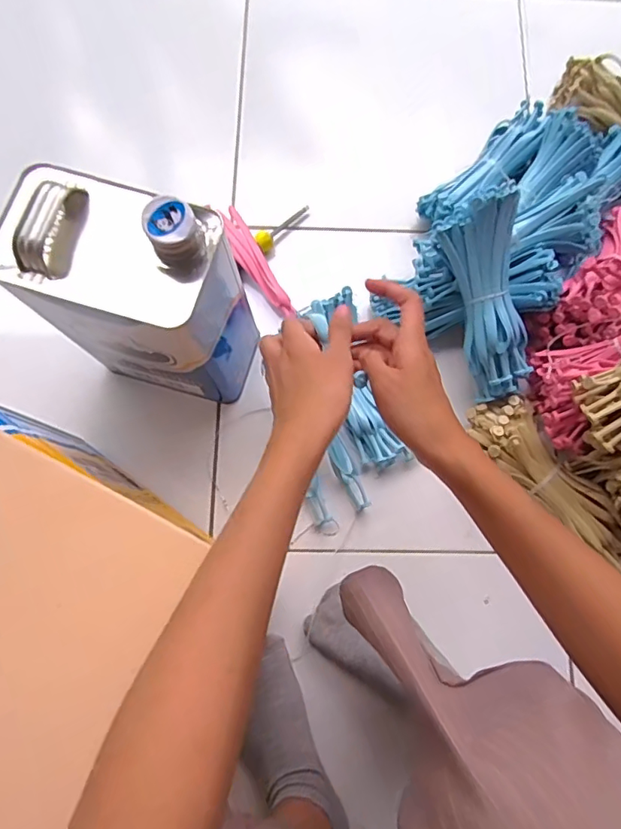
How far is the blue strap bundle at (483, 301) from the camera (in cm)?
57.9
